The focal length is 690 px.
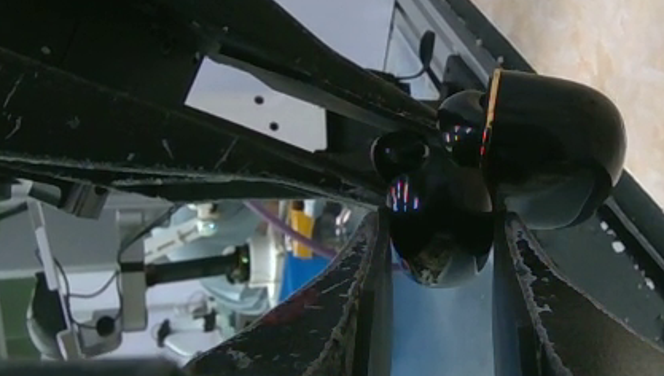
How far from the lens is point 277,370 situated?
73 mm

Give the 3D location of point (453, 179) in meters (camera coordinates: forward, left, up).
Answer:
(0.128, -0.023, 0.002)

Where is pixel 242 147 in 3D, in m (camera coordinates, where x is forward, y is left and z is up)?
(0.158, 0.019, 0.009)

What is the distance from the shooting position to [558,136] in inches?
5.05

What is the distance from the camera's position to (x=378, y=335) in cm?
10.6

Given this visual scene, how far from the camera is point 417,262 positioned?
13.2 centimetres

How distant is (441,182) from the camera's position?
0.421 ft

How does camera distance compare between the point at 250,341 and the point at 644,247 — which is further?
the point at 644,247

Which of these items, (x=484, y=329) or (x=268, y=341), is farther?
(x=484, y=329)

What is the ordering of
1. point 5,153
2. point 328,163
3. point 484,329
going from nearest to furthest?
point 5,153
point 328,163
point 484,329

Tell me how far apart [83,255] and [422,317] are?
16.78 inches

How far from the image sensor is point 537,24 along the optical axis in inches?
19.22

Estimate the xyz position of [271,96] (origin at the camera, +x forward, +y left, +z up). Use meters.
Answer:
(0.497, 0.040, 0.065)

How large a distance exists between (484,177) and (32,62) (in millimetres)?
86

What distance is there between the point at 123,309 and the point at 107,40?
87.2 centimetres

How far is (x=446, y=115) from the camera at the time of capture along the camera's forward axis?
14.2cm

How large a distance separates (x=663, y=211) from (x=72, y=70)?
1.021ft

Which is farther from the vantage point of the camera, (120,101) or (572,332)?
(120,101)

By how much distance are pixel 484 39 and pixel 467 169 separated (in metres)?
0.480

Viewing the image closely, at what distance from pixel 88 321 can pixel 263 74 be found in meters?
0.880

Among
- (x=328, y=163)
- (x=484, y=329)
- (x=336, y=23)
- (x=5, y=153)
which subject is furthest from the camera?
(x=336, y=23)

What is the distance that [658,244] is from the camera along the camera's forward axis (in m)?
0.367

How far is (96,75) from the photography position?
0.559ft
